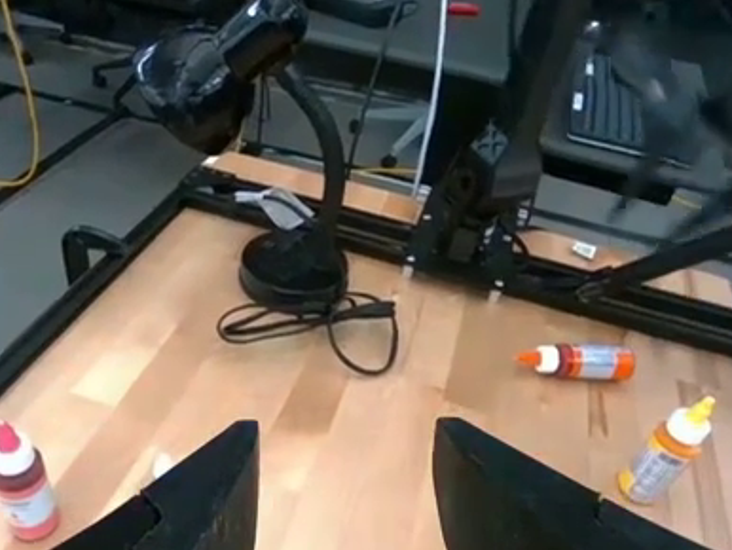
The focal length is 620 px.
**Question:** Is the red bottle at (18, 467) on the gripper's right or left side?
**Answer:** left

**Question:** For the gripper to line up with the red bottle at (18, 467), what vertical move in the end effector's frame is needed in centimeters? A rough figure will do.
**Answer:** down: 16

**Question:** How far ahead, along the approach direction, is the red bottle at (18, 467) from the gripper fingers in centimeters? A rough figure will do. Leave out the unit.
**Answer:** 26

